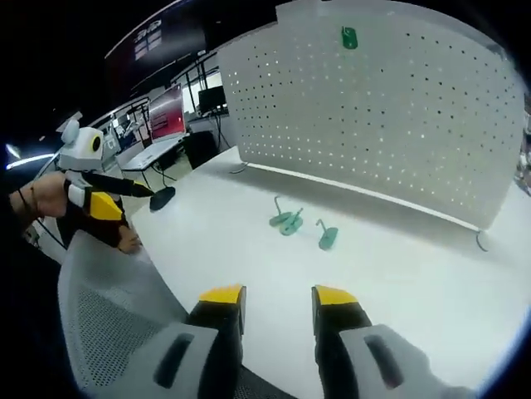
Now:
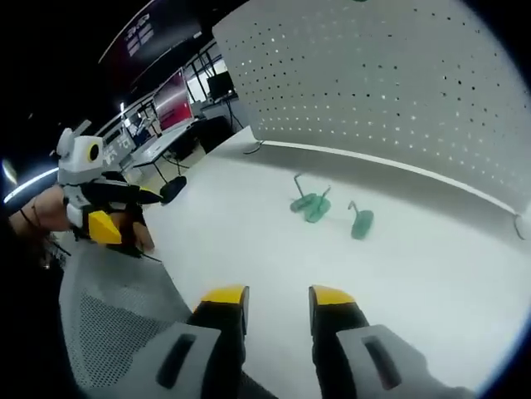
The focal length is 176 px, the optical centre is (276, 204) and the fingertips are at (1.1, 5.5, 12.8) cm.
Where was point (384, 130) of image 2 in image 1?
[354, 162]
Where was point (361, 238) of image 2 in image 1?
[327, 250]
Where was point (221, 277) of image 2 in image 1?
[209, 280]
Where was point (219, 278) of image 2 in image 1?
[207, 282]
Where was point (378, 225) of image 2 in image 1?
[343, 240]
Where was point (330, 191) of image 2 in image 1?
[303, 211]
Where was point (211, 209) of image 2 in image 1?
[200, 220]
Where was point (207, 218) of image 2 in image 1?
[196, 227]
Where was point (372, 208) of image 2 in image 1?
[337, 225]
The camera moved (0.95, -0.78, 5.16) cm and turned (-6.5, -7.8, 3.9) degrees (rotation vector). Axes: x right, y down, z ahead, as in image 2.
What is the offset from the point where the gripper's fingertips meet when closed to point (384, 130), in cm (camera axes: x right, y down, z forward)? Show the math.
Match in image 1: (354, 162)
Lens distortion: too large to triangulate
Estimated depth ≈ 23.6 cm
Right of the camera ≈ 18.2 cm
Down from the camera ≈ -12.3 cm
From the fingertips = (right, down, depth) - fingertips = (18.2, -12.3, 23.6) - (1.1, 5.5, 12.8) = (17.1, -17.8, 10.8) cm
Between the fingers? no
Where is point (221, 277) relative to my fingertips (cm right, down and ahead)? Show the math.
Match in image 1: (209, 280)
Lens distortion: too large to triangulate
Estimated depth ≈ 21.7 cm
Right of the camera ≈ -7.5 cm
Down from the camera ≈ 9.9 cm
From the fingertips = (right, down, depth) - fingertips = (-7.5, 9.9, 21.7) - (1.1, 5.5, 12.8) = (-8.6, 4.4, 8.9) cm
Between the fingers? no
